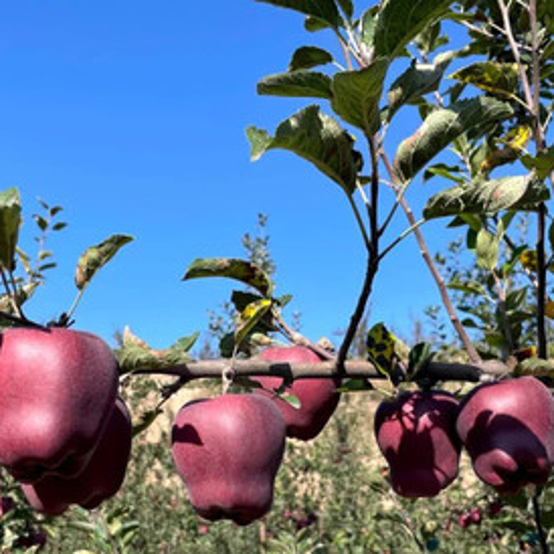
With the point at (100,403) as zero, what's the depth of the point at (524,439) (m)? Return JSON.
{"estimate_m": 0.092}

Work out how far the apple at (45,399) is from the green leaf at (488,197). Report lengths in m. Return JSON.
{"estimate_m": 0.286}

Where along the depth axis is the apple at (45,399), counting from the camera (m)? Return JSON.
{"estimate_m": 0.558}

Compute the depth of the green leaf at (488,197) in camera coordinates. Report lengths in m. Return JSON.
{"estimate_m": 0.586}

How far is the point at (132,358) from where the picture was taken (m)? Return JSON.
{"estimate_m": 0.606}

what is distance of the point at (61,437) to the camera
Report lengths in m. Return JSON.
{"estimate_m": 0.559}

